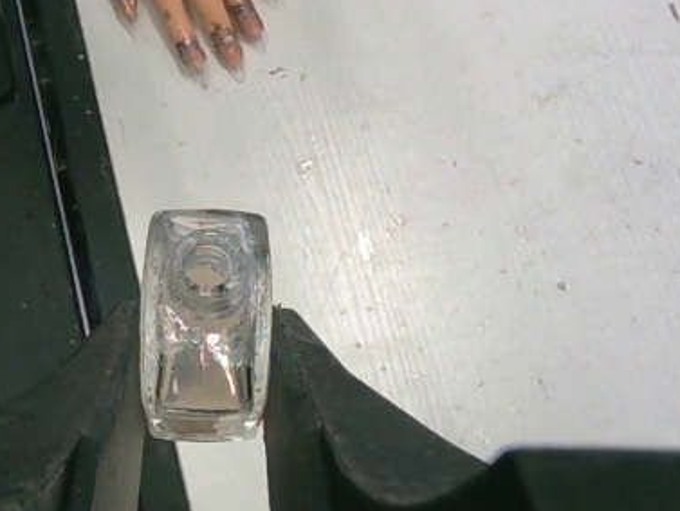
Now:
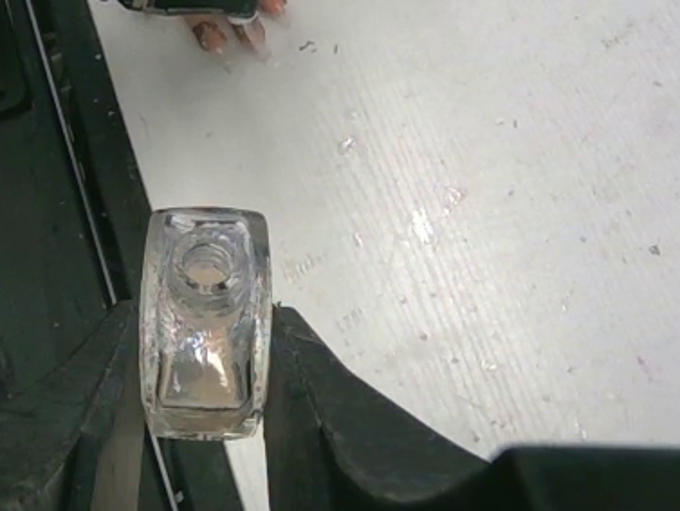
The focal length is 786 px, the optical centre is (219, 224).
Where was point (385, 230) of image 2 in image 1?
[332, 246]
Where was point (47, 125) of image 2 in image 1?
[28, 118]
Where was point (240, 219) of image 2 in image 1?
moved
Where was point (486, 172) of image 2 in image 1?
[425, 203]
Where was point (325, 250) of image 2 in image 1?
[277, 259]
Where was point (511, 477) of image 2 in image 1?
on the gripper
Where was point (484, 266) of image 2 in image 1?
[416, 287]
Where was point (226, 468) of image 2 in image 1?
[171, 449]
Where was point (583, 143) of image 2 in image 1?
[511, 187]
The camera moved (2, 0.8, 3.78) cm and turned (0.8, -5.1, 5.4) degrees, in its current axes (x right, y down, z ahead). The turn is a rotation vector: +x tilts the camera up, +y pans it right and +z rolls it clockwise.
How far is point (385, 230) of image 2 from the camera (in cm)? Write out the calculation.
Match in image 1: (332, 246)
Lens distortion: small
Corrected for the turn = (332, 246) rotated by (-0.8, 5.1, -5.4) degrees = (407, 243)
Parallax in x = 407 - 385 = 22 px
Pixels from centre = 407 - 219 = 188 px
Depth = (focal length * move right - pixels from centre * move ahead) / parallax = (786 * 2 - 188 * 3.78) / 22 = (1572 - 710.64) / 22 = 861.36 / 22 = 39.2 cm
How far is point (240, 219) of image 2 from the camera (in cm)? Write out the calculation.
Match in image 1: it moved, so can't triangulate
Estimated depth: about 13.0 cm
